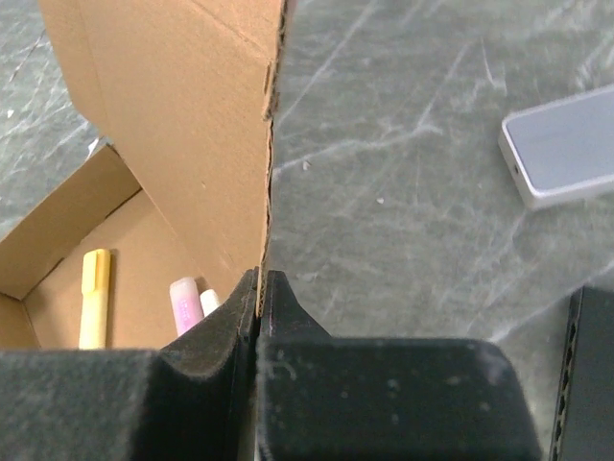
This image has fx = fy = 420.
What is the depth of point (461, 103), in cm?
35.1
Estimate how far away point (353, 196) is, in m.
0.350
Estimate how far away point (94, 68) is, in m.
0.272
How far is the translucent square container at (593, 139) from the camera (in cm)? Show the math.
True span: about 7.5 cm
Edge pixels: (581, 93), (606, 192)
Apparent span = sqrt((606 - 581)^2 + (192 - 93)^2) = 102 px
Distance from the camera = focal length * true span / apparent span = 420 * 7.5 / 102 = 30.9 cm
